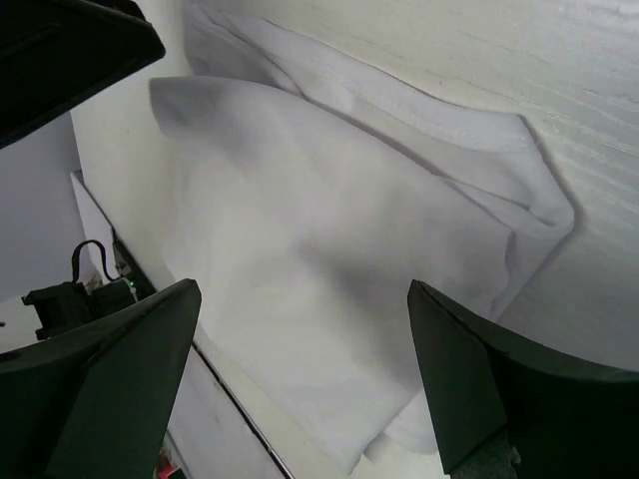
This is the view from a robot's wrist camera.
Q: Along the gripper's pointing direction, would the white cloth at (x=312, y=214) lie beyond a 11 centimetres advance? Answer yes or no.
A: no
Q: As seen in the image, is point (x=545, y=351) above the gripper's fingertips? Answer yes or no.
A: no
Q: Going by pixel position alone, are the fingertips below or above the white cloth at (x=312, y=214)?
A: below
